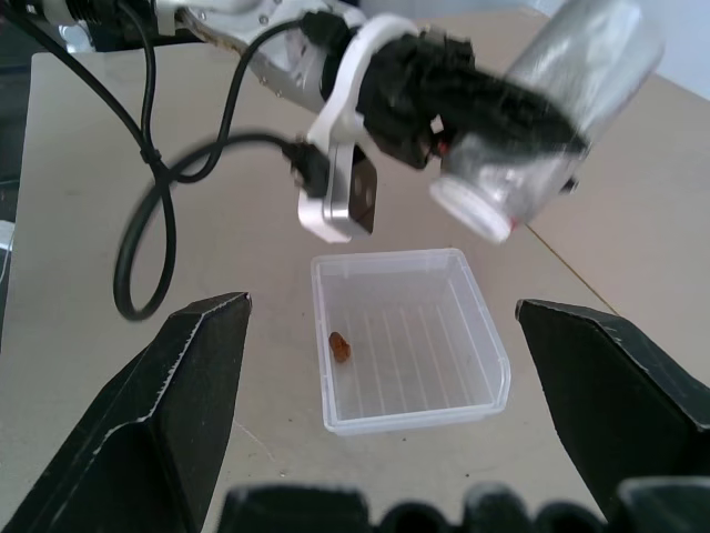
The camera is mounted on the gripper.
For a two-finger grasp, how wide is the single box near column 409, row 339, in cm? 10.7 cm or so.
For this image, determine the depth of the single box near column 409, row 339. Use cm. Estimated at 29.0 cm.
